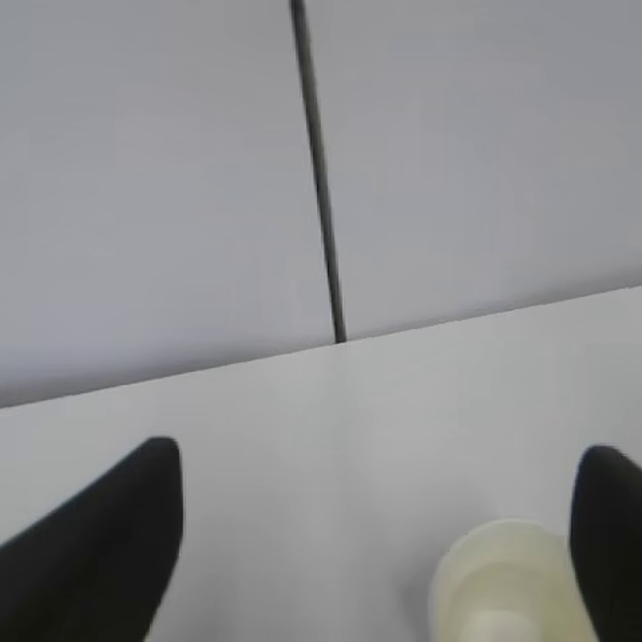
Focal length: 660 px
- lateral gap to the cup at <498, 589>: 0.055 meters to the right
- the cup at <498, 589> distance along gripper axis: 0.136 meters
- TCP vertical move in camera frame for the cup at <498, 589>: down
